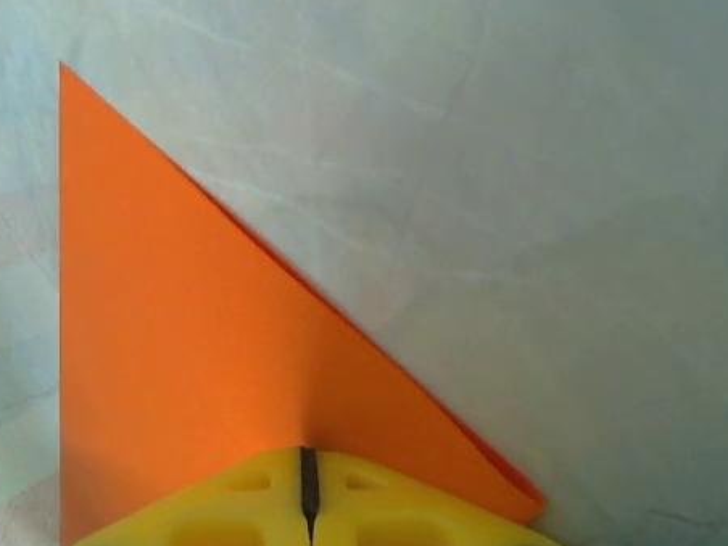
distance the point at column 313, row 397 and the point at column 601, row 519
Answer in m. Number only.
0.040
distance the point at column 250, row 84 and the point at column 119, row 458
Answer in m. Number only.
0.111
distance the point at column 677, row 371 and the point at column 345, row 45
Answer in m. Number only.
0.043
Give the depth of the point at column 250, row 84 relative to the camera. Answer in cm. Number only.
7.5
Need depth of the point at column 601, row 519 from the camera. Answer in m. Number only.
0.067
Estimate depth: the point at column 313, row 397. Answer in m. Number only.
0.091
